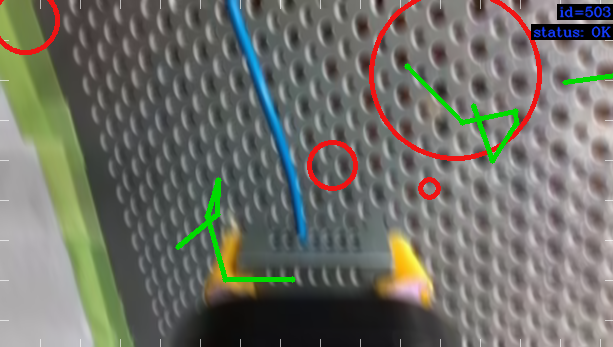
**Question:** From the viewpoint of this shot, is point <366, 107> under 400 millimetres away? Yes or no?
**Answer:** yes

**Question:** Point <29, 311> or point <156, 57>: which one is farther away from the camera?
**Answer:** point <29, 311>

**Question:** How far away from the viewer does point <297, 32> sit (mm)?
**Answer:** 255 millimetres

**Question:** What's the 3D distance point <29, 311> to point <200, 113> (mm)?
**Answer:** 288 millimetres

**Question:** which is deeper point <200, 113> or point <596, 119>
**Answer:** point <200, 113>

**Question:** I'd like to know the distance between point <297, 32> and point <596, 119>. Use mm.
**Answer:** 170 millimetres

